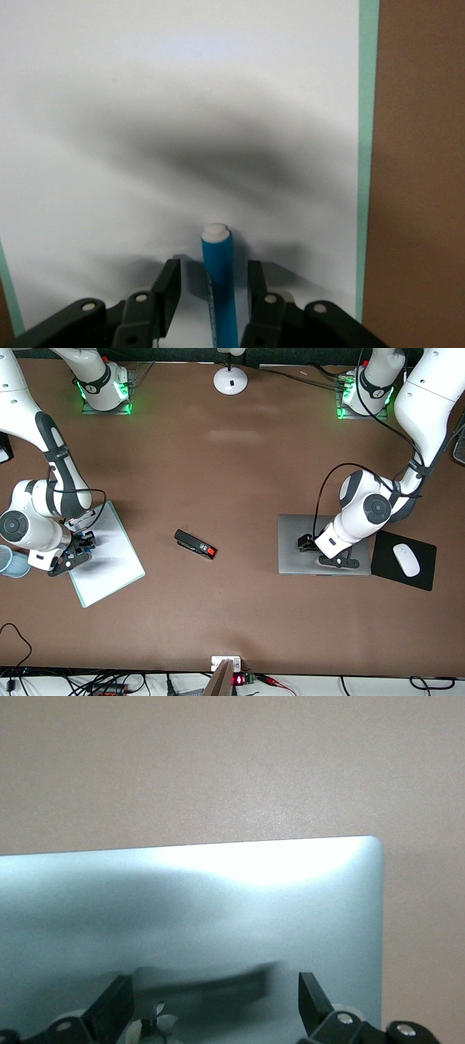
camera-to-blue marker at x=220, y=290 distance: 153 millimetres
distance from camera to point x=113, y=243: 165 millimetres
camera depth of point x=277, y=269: 165 millimetres
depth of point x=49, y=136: 153 millimetres
